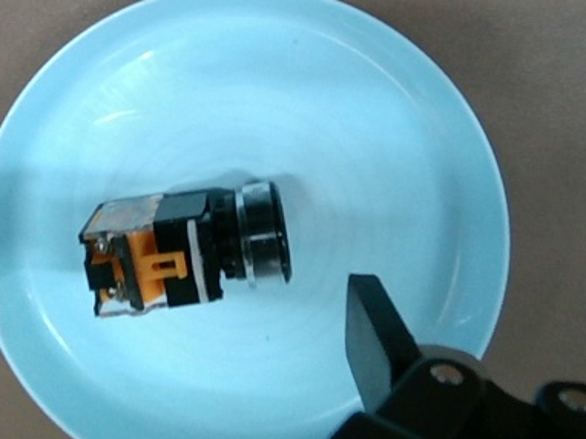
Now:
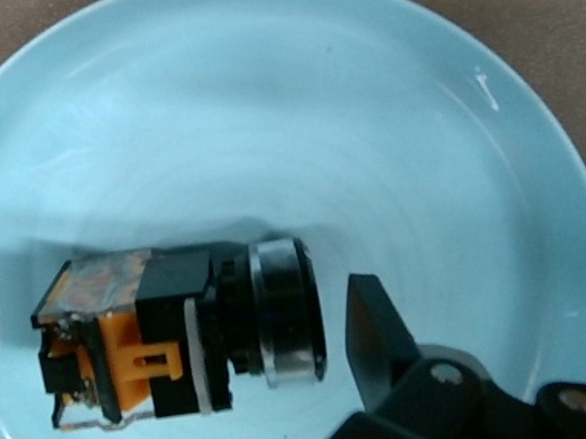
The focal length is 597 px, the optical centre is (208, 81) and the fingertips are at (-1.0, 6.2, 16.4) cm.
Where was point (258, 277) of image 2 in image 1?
[241, 208]
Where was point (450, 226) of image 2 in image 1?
[388, 175]
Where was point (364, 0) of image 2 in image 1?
[321, 7]
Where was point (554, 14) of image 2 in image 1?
[466, 13]
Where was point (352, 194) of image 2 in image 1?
[315, 152]
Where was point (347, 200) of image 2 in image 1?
[311, 156]
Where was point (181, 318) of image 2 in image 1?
[185, 233]
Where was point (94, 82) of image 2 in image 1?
[119, 68]
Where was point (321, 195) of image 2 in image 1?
[291, 152]
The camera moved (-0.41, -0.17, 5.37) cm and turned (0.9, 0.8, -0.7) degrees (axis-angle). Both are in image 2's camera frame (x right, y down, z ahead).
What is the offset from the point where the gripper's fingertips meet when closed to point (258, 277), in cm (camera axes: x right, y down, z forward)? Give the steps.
In image 1: (241, 208)
Lens distortion: small
Without the rotation = (241, 208) rotated by (-0.9, -0.8, 0.7) degrees = (231, 218)
Shift in y = 218 − 277 = -59 px
Pixels from centre = 218 − 81 = 137 px
Depth = (focal length × move down − pixels from centre × move ahead) ÷ shift = (597 × (-0.17) − 137 × 5.37) ÷ (-59) = (-101.49 − 735.69) ÷ (-59) = -837.18 ÷ (-59) = 14.2 cm
Right of the camera = (x − centre x) × depth ÷ focal length = (258 − 208) × 14.2 ÷ 597 = 1.2 cm
Down from the camera = (y − centre y) × depth ÷ focal length = (277 − 81) × 14.2 ÷ 597 = 4.7 cm
Offset = (right, down, depth) − fingertips = (1.2, 4.7, 14.2) − (-1.0, 6.2, 16.4) = (2.2, -1.5, -2.2) cm
Is that point where the fingertips would close? maybe
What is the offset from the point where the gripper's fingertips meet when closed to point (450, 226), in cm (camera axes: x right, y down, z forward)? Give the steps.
In image 1: (388, 175)
Lens distortion: small
Without the rotation = (388, 175) rotated by (-0.9, -0.8, 0.7) degrees = (378, 186)
Shift in x = 378 − 450 = -72 px
Pixels from centre = 378 − 208 = 170 px
Depth = (focal length × move right − pixels from centre × move ahead) ÷ shift = (597 × (-0.41) − 170 × 5.37) ÷ (-72) = (-244.77 − 912.9) ÷ (-72) = -1157.67 ÷ (-72) = 16.1 cm
Right of the camera = (x − centre x) × depth ÷ focal length = (450 − 208) × 16.1 ÷ 597 = 6.5 cm
Down from the camera = (y − centre y) × depth ÷ focal length = (226 − 81) × 16.1 ÷ 597 = 3.9 cm
Offset = (right, down, depth) − fingertips = (6.5, 3.9, 16.1) − (-1.0, 6.2, 16.4) = (7.5, -2.3, -0.3) cm
Is that point where the fingertips would close? no
